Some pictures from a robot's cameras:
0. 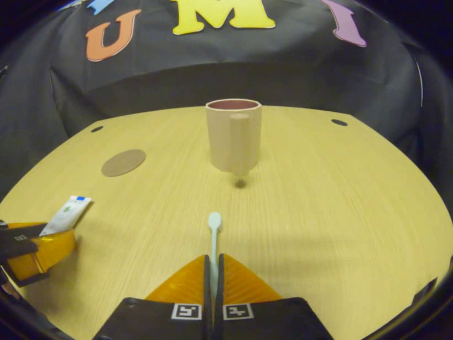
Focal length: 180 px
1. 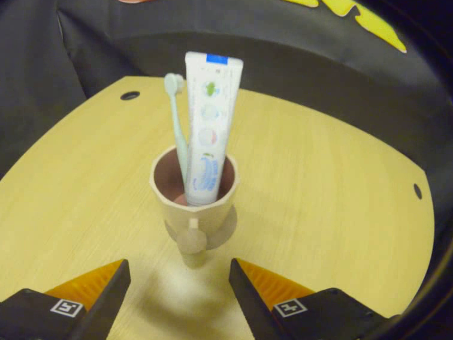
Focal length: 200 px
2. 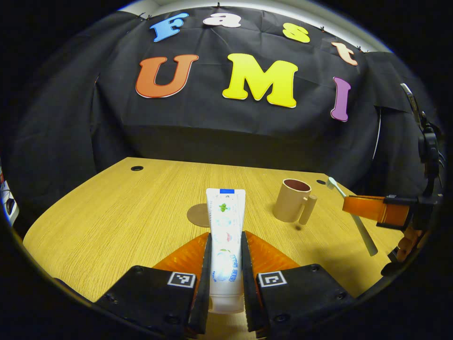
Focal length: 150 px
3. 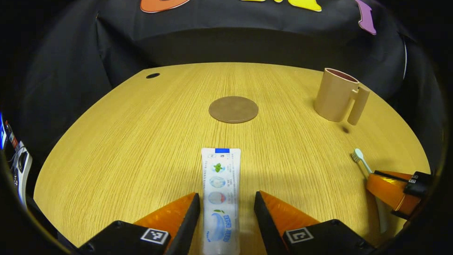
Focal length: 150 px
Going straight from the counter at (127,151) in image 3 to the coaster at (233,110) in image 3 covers 7.8 inches.
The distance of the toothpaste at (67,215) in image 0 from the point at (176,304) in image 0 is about 9.7 inches.
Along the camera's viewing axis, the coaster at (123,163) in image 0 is 12.4 inches out.
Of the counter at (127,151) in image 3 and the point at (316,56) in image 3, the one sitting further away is the point at (316,56) in image 3.
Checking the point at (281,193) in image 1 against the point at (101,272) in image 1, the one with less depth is the point at (101,272) in image 1.
